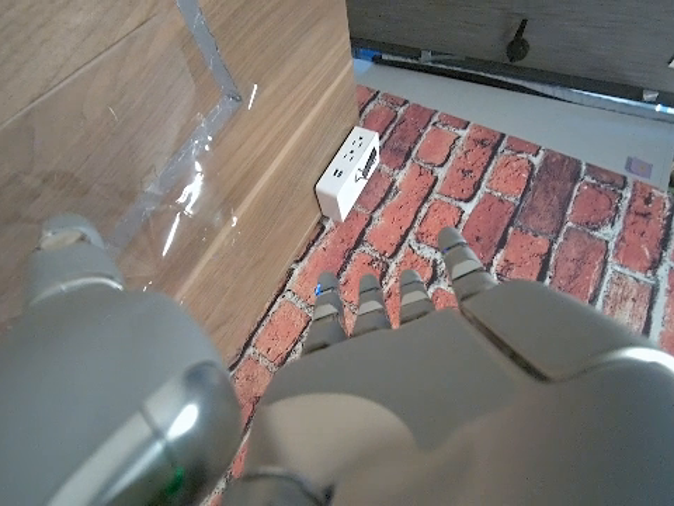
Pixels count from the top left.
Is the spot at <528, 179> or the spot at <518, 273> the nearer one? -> the spot at <518, 273>
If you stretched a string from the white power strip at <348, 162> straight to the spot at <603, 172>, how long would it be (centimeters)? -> about 43.6 centimeters
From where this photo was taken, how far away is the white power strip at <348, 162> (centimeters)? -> about 51.9 centimeters
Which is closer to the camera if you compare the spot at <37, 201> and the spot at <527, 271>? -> the spot at <37, 201>
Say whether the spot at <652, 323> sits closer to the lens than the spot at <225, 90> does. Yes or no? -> no
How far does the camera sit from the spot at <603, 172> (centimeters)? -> about 55.2 centimeters
